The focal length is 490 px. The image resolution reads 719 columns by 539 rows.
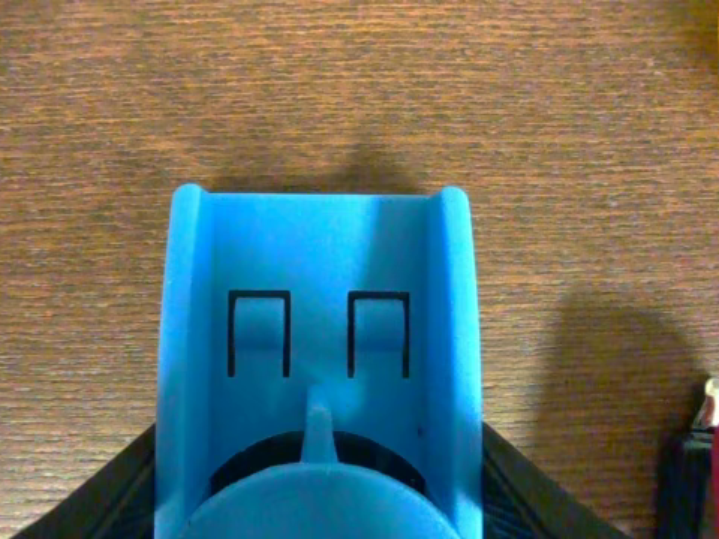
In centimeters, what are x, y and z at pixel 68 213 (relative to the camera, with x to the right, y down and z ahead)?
(-6.3, -1.2, 10.0)

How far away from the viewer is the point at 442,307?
3.35 inches

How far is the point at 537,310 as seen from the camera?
0.106m

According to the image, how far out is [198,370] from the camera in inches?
3.18

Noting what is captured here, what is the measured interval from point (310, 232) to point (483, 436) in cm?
4.7

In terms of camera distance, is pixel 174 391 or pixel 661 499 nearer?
pixel 174 391

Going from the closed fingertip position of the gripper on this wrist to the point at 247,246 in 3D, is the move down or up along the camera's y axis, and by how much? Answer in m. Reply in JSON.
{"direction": "up", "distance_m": 0.038}

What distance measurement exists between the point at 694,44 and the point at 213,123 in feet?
0.351

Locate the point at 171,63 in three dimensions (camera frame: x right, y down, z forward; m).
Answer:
(-0.041, -0.045, 0.104)

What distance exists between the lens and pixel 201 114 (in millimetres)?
103

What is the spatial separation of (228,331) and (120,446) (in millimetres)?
38

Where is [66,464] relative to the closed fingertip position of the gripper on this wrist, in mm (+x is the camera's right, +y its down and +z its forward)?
(-54, 8, 3)

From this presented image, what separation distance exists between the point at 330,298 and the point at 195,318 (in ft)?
0.081

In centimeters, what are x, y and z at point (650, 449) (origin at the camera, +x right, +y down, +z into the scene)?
(6.1, 3.8, 10.7)

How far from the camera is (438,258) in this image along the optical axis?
87 millimetres

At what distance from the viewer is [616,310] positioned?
0.353 feet

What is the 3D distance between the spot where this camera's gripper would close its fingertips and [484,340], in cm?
4.1

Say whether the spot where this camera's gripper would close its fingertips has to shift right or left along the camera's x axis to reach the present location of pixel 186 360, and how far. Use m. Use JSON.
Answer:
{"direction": "left", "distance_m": 0.020}

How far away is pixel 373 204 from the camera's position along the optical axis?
0.094 m

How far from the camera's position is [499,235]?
10.7 cm

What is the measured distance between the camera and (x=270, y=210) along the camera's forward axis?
0.092 meters

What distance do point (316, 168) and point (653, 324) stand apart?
0.079 meters

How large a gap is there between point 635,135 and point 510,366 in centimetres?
5.7

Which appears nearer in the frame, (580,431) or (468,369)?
(468,369)

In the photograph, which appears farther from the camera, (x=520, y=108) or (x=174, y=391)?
(x=520, y=108)
